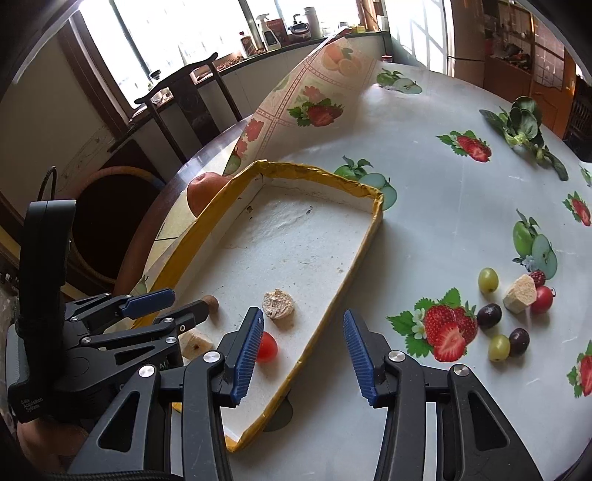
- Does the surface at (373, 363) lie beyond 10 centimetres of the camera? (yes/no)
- no
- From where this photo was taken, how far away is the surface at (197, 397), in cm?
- 5.5 centimetres
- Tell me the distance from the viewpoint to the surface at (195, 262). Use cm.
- 27.3 centimetres
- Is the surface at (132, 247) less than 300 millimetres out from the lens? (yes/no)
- no
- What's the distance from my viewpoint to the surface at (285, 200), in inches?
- 11.9 inches
